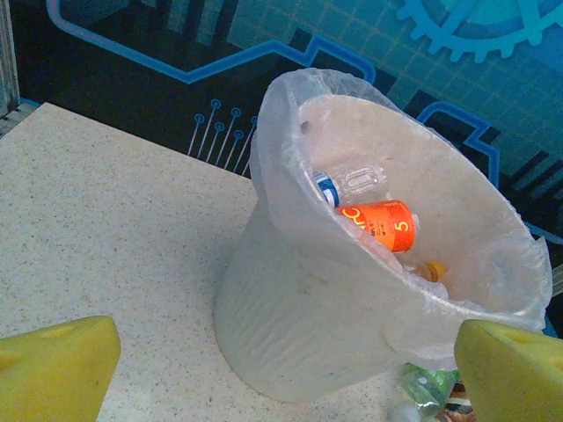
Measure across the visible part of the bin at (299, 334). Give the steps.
Actual size ≈ 25.9 cm
Opposite edges: (249, 221), (549, 294)
Size in pixels = √((549 − 249)² + (294 − 221)²) = 309 px
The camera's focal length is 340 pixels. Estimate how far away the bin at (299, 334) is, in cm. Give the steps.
Depth = focal length × actual size / size in pixels = 340 × 25.9 / 309 = 28.5 cm
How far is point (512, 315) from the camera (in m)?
0.23
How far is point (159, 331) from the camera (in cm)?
42.3
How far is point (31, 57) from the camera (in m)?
0.54
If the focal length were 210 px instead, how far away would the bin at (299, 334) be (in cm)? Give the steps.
Depth = focal length × actual size / size in pixels = 210 × 25.9 / 309 = 17.6 cm
